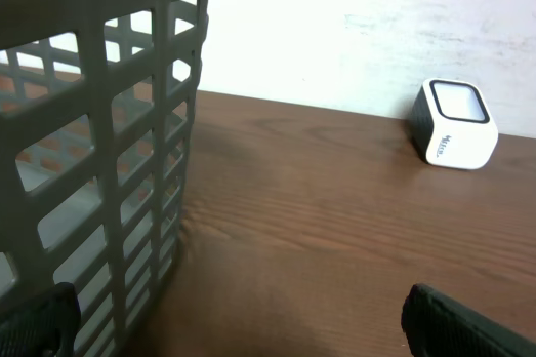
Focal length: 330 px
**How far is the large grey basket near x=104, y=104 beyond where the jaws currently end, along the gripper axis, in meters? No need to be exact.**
0.05 meters.

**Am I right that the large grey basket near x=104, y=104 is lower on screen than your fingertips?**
No.

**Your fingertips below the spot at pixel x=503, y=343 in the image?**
No.

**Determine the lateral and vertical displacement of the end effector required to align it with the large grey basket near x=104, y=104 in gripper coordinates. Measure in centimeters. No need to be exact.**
Left by 5 centimeters and up by 5 centimeters.

